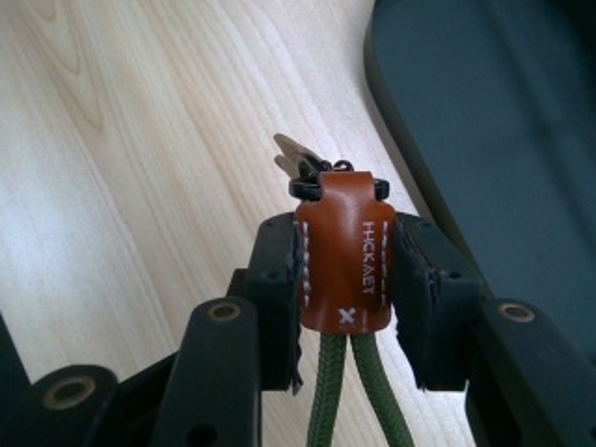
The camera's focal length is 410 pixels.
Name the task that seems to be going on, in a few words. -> Picking up or placing a leather key fob
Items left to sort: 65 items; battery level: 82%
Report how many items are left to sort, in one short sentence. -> There are 65 items left to sort.
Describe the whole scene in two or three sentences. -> A black two-fingered gripper holds a brown leather piece with white stitching and a green cord looped from it. Below is a light wood-grain surface. A dark, round-cornered tray-like object sits at the upper right.
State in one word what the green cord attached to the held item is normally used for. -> Hanging
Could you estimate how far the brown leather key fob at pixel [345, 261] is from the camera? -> about 8.1 cm
